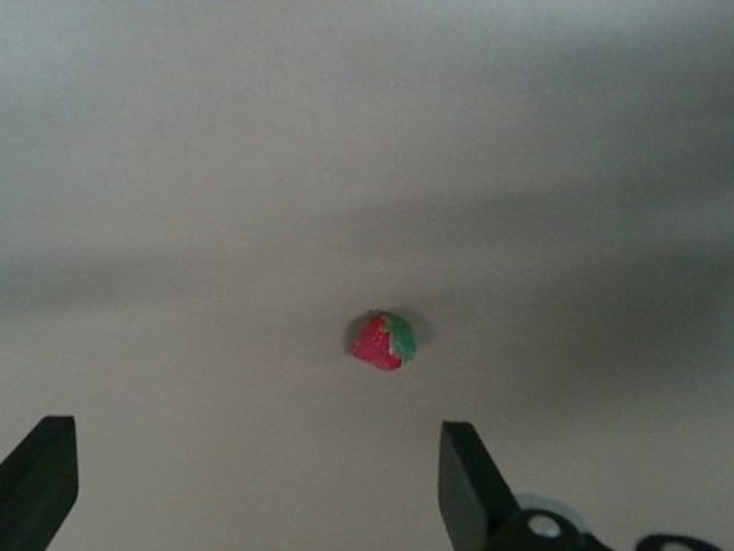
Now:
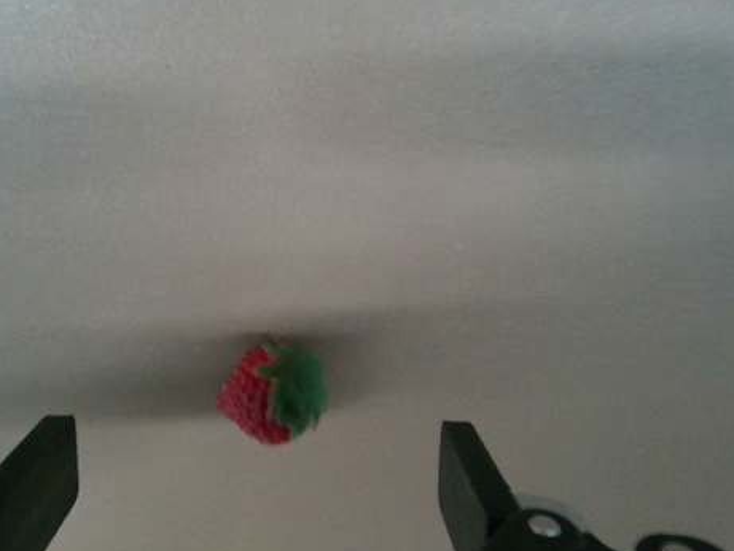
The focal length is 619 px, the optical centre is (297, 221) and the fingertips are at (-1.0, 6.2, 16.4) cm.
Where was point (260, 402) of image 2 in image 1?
[386, 345]
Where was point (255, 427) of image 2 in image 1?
[383, 360]
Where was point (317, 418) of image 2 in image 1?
[414, 353]
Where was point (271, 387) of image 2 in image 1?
[389, 336]
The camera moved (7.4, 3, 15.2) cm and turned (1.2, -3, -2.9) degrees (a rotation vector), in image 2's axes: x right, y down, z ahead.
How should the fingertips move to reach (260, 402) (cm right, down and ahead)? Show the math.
Match in image 1: (386, 345)
Lens distortion: small
Without the rotation = (386, 345) rotated by (-1.2, 3, 2.9) degrees = (413, 365)
Parallax in x = 413 − 260 = 153 px
Pixels from centre = 413 − 297 = 116 px
Depth = (focal length × move right − pixels from centre × move ahead) ÷ parallax = (619 × 7.4 − 116 × 15.2) ÷ 153 = (4580.6 − 1763.2) ÷ 153 = 2817.4 ÷ 153 = 18.4 cm
Right of the camera = (x − centre x) × depth ÷ focal length = (260 − 297) × 18.4 ÷ 619 = -1.1 cm
Down from the camera = (y − centre y) × depth ÷ focal length = (402 − 221) × 18.4 ÷ 619 = 5.4 cm
From the fingertips = (right, down, depth) − fingertips = (-1.1, 5.4, 18.4) − (-1.0, 6.2, 16.4) = (-0.1, -0.8, 2.0) cm
Is that point where the fingertips would close? no
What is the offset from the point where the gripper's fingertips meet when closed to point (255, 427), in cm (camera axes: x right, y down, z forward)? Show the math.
Match in image 1: (383, 360)
Lens distortion: small
Without the rotation = (383, 360) rotated by (-1.2, 3, 2.9) degrees = (409, 380)
Parallax in x = 409 − 255 = 154 px
Pixels from centre = 409 − 297 = 112 px
Depth = (focal length × move right − pixels from centre × move ahead) ÷ parallax = (619 × 7.4 − 112 × 15.2) ÷ 154 = (4580.6 − 1702.4) ÷ 154 = 2878.2 ÷ 154 = 18.7 cm
Right of the camera = (x − centre x) × depth ÷ focal length = (255 − 297) × 18.7 ÷ 619 = -1.3 cm
Down from the camera = (y − centre y) × depth ÷ focal length = (427 − 221) × 18.7 ÷ 619 = 6.2 cm
From the fingertips = (right, down, depth) − fingertips = (-1.3, 6.2, 18.7) − (-1.0, 6.2, 16.4) = (-0.3, 0.0, 2.3) cm
Is that point where the fingertips would close? no
